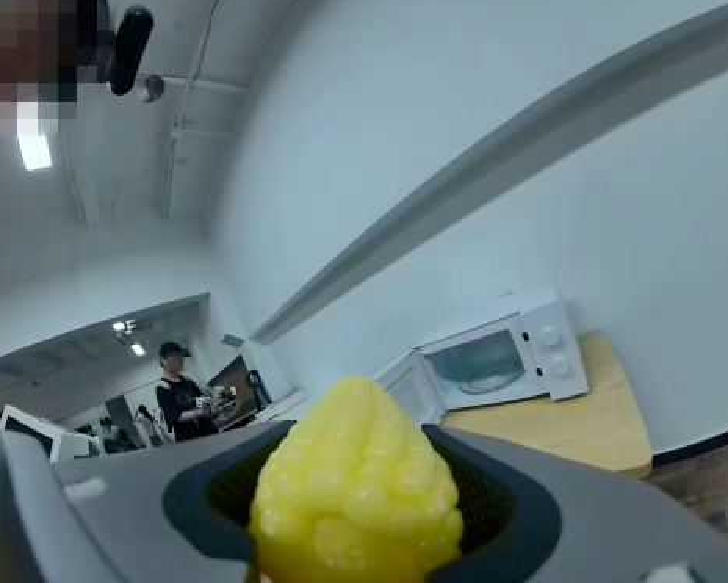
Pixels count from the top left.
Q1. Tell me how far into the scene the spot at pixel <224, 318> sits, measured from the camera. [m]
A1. approximately 2.4 meters

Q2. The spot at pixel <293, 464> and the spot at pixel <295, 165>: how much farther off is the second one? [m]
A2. approximately 1.2 meters

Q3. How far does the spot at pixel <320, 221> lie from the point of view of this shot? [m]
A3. approximately 1.3 meters

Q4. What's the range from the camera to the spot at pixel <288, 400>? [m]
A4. approximately 1.7 meters

